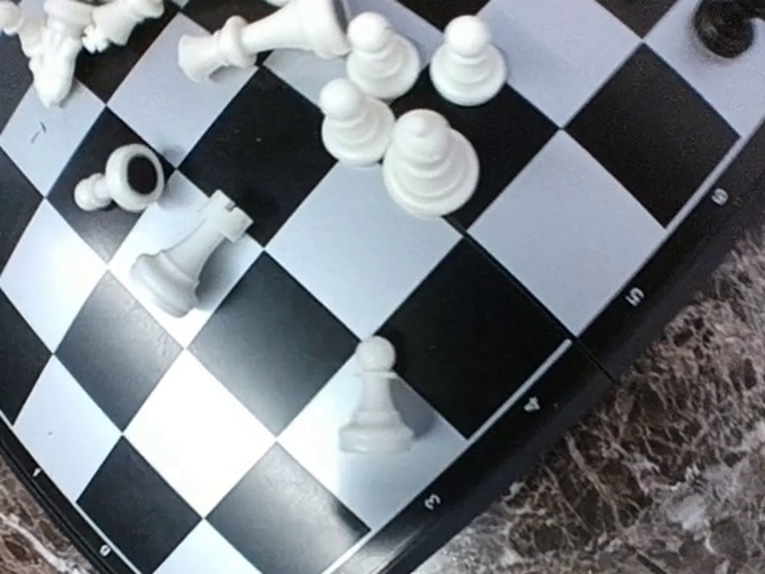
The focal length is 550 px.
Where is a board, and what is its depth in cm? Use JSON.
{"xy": [176, 438], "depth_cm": 13.5}
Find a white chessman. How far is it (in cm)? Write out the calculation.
Location: (165, 277)
Opposite edges: (150, 298), (239, 209)
Apparent size = √((239 - 150)² + (298 - 209)²) = 126 px
Actual size ≈ 2.9 cm
Depth = focal length × actual size / apparent size = 550 × 2.9 / 126 = 12.7 cm
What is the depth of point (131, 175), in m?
0.122
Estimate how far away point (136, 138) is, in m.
0.126
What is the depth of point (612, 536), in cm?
13.0
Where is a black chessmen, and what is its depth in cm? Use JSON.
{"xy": [722, 21], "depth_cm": 8.4}
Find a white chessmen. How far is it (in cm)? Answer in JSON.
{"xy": [467, 66], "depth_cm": 9.8}
